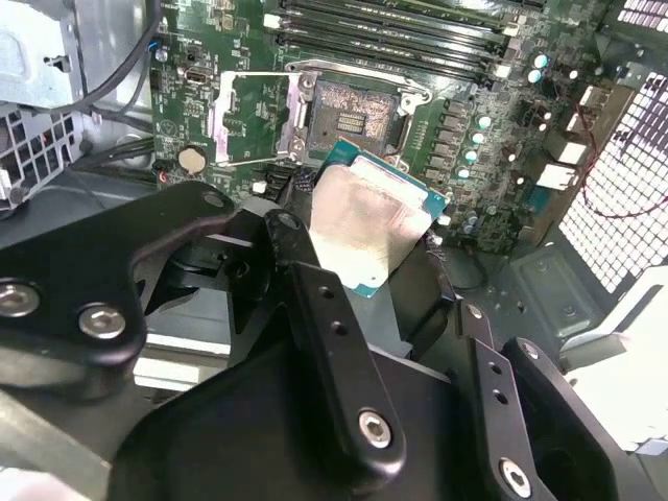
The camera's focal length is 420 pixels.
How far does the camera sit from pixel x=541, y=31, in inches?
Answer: Depth: 10.3 inches.
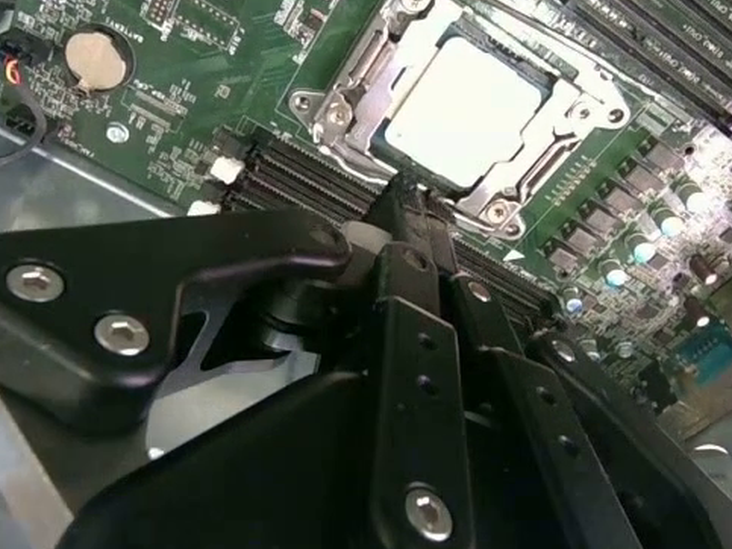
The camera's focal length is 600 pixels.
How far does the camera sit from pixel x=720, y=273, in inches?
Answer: Depth: 9.6 inches.
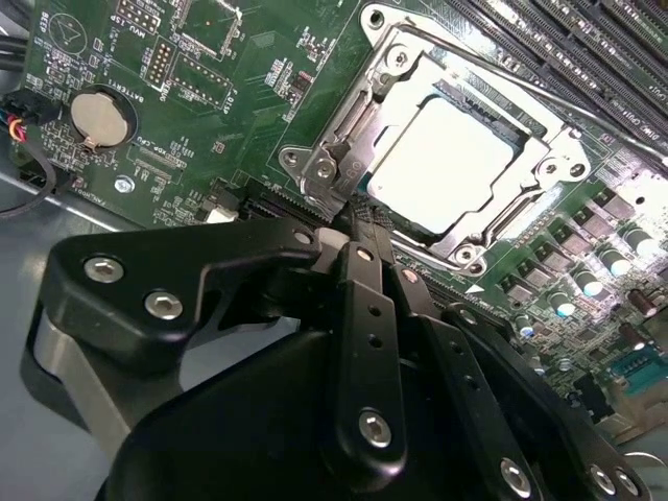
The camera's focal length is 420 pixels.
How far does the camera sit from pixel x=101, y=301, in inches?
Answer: Depth: 2.6 inches.
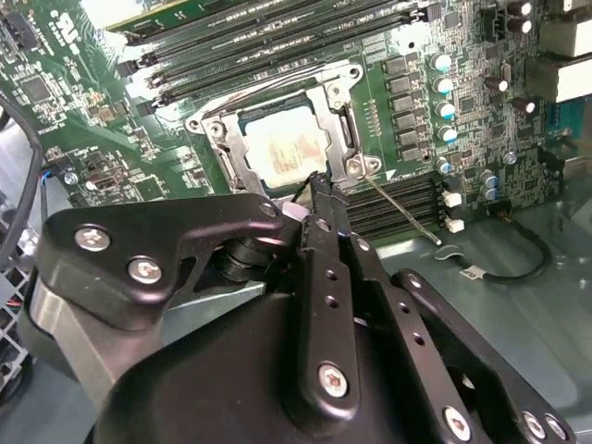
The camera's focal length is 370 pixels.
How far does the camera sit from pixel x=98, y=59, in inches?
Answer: Depth: 7.5 inches.
